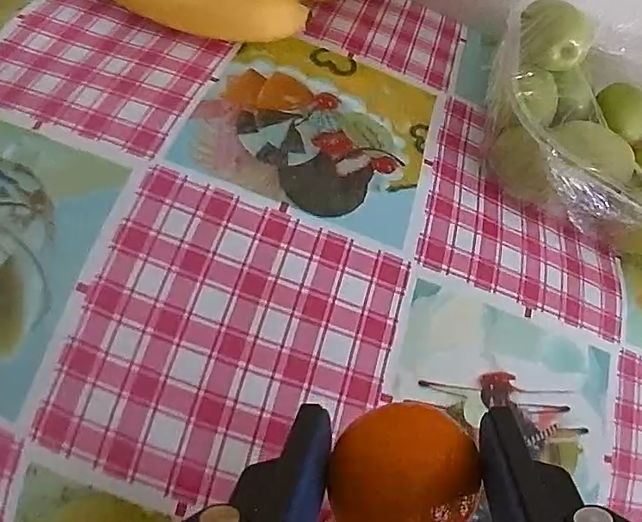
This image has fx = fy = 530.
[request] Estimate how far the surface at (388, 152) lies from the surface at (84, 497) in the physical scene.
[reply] around 0.207 metres
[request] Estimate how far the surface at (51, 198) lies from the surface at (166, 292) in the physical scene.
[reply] around 0.067 metres
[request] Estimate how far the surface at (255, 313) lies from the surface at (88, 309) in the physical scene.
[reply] around 0.067 metres
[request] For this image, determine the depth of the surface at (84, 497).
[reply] around 0.160 metres
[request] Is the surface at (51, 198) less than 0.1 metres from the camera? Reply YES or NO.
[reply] NO
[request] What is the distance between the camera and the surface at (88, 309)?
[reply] around 0.191 metres
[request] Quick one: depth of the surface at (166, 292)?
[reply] around 0.202 metres
